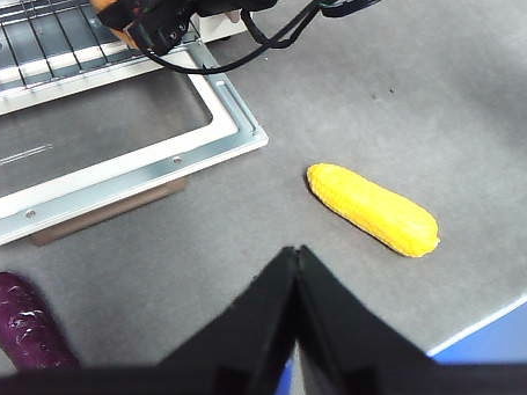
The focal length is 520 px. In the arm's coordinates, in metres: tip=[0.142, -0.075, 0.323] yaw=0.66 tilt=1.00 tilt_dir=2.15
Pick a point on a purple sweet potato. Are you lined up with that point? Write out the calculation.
Purple sweet potato: at (22, 320)
Spot straight below the gripper: below the image
Error right in the image ≈ -0.164 m
Error up in the image ≈ 0.082 m
Image right, in the arm's axes = (cos(yaw), sin(yaw)) = (cos(0.66), sin(0.66)) = (0.790, 0.613)
Image up, in the arm's axes = (-sin(yaw), cos(yaw)) = (-0.613, 0.790)
Move = error right * image right + error up * image up = -0.164 * (0.790, 0.613) + 0.082 * (-0.613, 0.790) = (-0.180, -0.036) m
New position = tip + move = (0.142, -0.075) + (-0.180, -0.036) = (-0.038, -0.111) m
Distance to move = sqrt((-0.180)^2 + (-0.036)^2) = 0.184 m
Lined up (within 0.02 m)? 0.184 >= 0.02, so no
